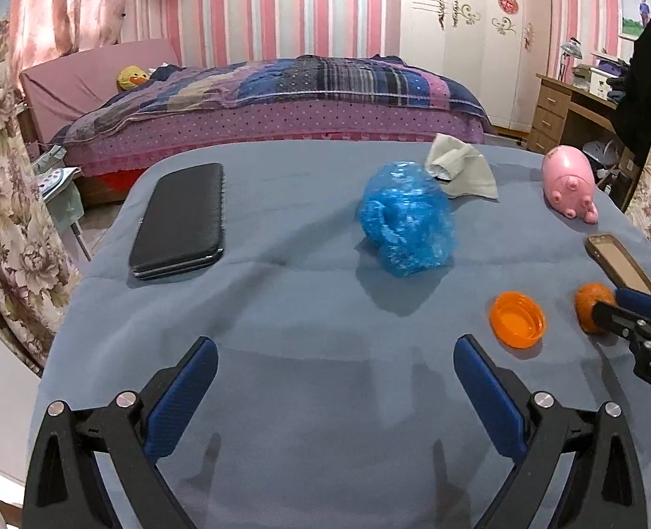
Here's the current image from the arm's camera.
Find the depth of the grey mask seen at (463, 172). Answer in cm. From the viewpoint of this photo, the grey mask seen at (463, 172) is 26.6 centimetres away.
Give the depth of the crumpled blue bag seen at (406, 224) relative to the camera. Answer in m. The z-distance from the camera to the crumpled blue bag seen at (406, 224) is 0.176 metres.
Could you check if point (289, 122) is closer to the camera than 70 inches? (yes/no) yes
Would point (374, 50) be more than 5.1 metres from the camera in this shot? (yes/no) no
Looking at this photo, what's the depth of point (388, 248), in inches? In camera coordinates, point (388, 248) has a depth of 7.3 inches.
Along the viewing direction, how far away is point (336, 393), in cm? Measured from the camera, point (336, 393) is 13.4 centimetres away.
